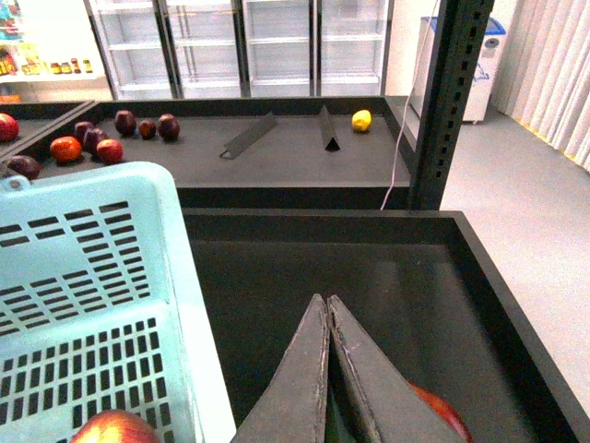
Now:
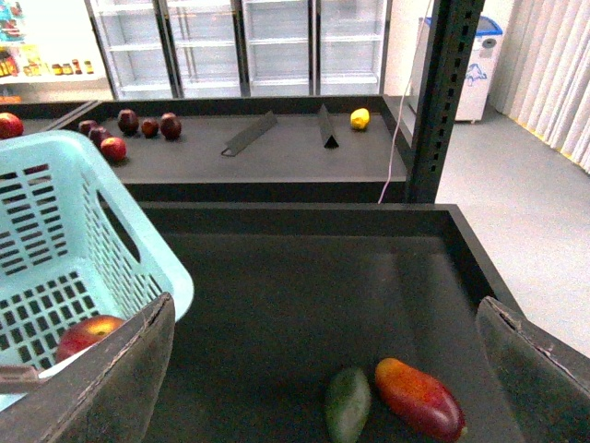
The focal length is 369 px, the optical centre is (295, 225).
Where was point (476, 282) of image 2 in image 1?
[482, 293]
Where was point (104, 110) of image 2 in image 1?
[101, 110]
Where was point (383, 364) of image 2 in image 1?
hidden
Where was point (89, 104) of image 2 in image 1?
[87, 105]
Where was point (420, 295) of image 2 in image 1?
[425, 307]
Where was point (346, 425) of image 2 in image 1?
out of view
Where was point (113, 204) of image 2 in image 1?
moved
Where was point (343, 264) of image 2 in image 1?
[345, 273]
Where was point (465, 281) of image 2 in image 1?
[471, 292]
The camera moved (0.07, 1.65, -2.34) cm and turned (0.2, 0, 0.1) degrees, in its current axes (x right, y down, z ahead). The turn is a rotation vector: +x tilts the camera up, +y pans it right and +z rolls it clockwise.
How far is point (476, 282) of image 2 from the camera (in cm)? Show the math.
In image 1: (482, 293)
Lens distortion: small
Corrected for the turn = (482, 293) rotated by (-0.2, 0, -0.1) degrees = (482, 294)
Shift in y = 294 - 282 = 12 px
Pixels from centre = 294 - 225 = 69 px
Depth = (focal length * move down - pixels from centre * move ahead) / shift = (369 * 1.65 - 69 * (-2.34)) / 12 = (608.85 - (-161.46)) / 12 = 770.31 / 12 = 64.2 cm
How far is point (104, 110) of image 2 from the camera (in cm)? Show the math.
In image 1: (101, 110)
Lens distortion: small
Corrected for the turn = (101, 110) rotated by (-0.2, 0, -0.1) degrees = (101, 112)
Shift in x = 101 - 104 = -3 px, too small to triangulate
Depth by eye ~ 148.6 cm
